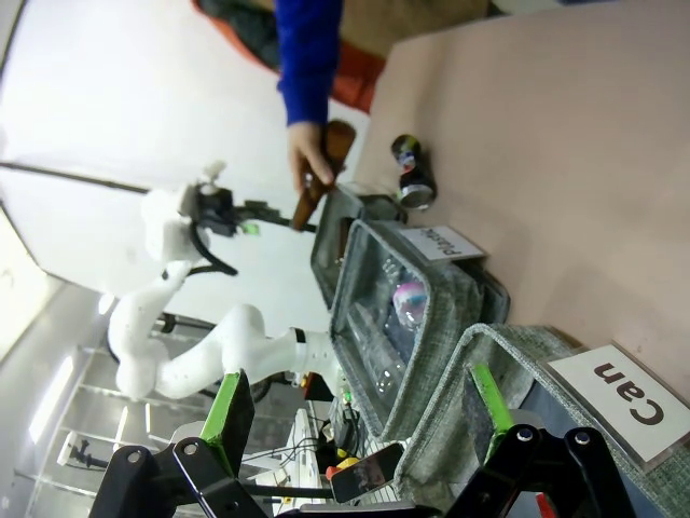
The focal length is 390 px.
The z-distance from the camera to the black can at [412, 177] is 60.0 cm.
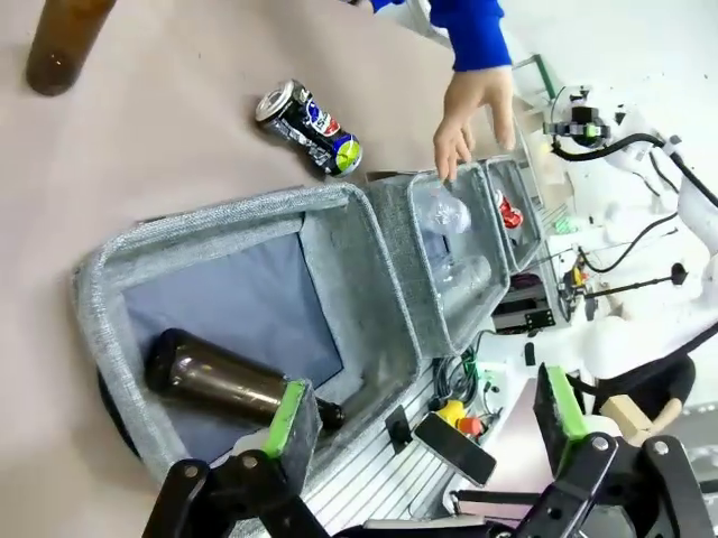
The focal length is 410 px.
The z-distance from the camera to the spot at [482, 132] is 99.6 cm.
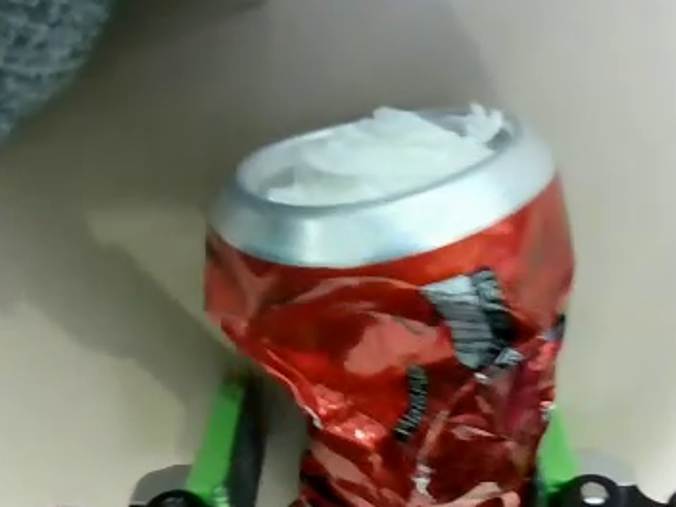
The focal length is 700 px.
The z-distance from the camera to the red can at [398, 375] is 9.7 cm.
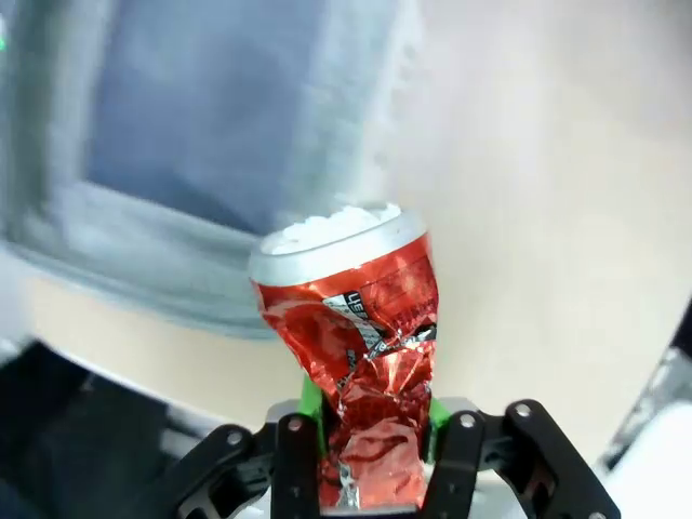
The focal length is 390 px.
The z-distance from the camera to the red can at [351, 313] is 9.9 cm.
